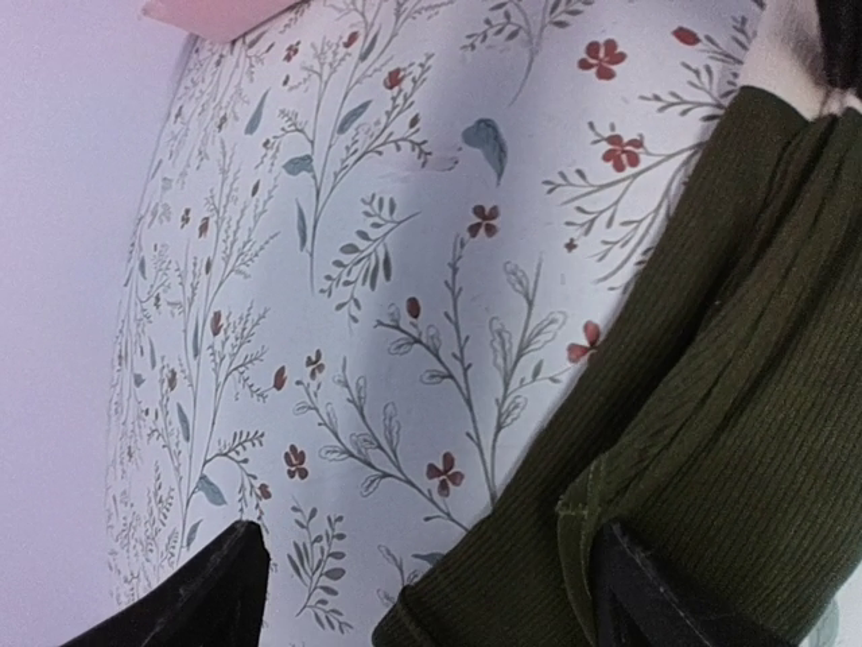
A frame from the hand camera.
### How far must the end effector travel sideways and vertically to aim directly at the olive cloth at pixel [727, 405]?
Right 6.5 cm, up 3.4 cm

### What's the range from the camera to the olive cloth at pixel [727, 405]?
8.4 cm

